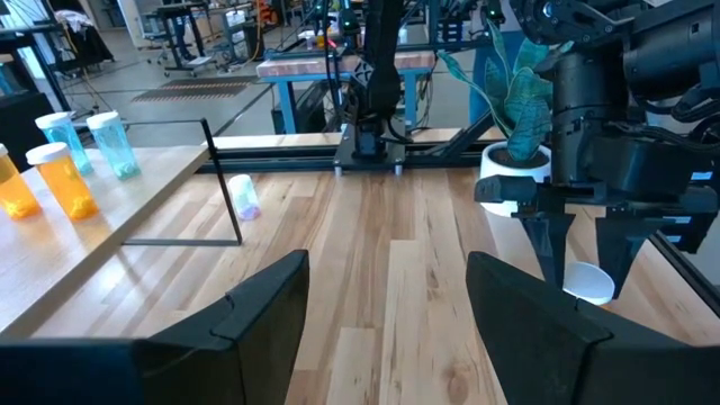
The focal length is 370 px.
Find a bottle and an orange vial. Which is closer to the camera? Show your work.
Bottle: at (104, 123), depth ≈ 35.1 cm
Orange vial: at (48, 156), depth ≈ 28.7 cm
Compare the depths: 28.7 < 35.1
Closer to the camera: orange vial
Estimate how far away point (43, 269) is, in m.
0.259
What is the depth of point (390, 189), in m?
0.609
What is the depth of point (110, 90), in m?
4.366
